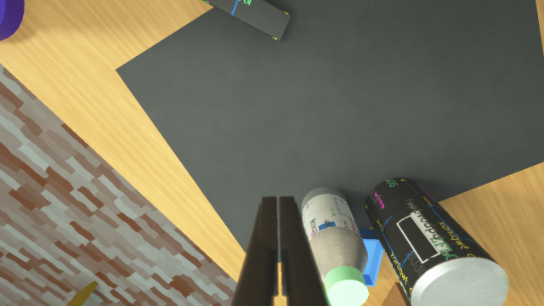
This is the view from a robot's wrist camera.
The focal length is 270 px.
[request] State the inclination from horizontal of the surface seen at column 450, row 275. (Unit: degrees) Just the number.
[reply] 1
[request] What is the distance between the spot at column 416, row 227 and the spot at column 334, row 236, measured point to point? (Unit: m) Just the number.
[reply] 0.065
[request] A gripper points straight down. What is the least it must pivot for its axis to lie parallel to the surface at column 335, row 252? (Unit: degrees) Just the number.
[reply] 28
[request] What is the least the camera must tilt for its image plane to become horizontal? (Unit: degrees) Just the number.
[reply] 22
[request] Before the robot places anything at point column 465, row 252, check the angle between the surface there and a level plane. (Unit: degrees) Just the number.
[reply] 90
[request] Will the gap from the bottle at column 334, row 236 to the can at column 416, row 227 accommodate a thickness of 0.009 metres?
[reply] Yes.
